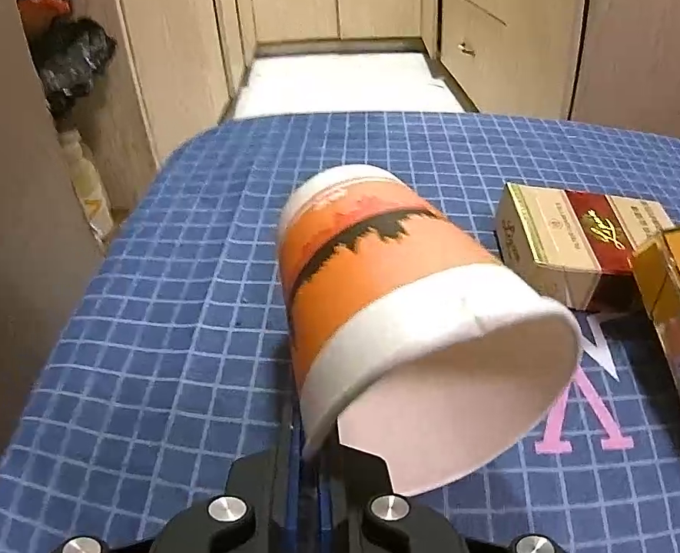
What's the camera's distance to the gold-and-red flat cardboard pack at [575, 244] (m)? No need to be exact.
Around 0.17 m.
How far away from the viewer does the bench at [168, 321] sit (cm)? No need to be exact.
Around 18 cm.
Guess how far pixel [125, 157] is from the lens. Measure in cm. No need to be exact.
Around 82 cm.
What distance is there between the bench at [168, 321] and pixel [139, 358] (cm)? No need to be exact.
Around 2 cm.
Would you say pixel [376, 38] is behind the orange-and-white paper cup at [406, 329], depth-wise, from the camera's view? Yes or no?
Yes.
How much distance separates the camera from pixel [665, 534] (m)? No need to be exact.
Around 0.11 m.
